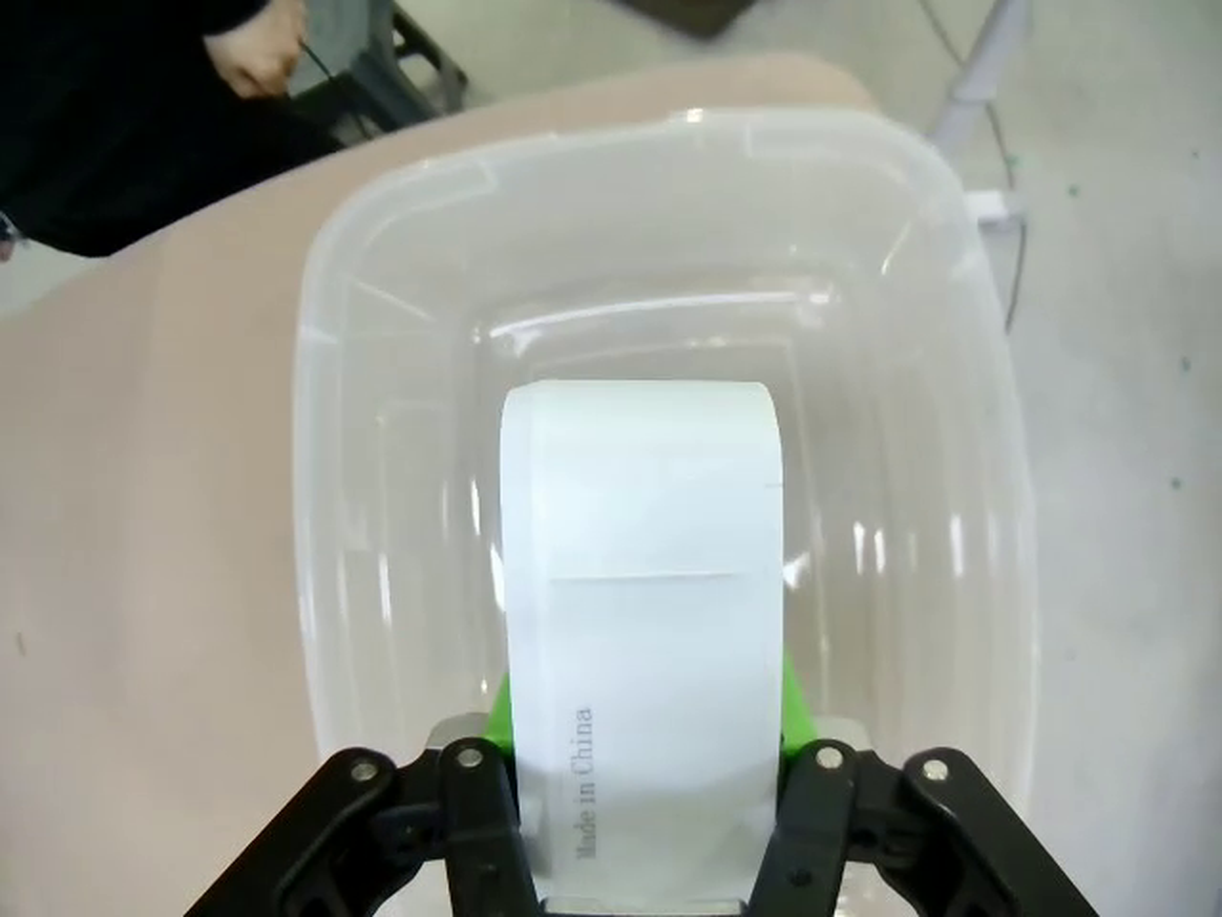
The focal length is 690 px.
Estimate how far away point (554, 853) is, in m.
0.103
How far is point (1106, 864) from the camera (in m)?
0.969
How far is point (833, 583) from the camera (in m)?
0.269
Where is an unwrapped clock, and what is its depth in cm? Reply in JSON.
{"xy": [644, 633], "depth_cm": 10.2}
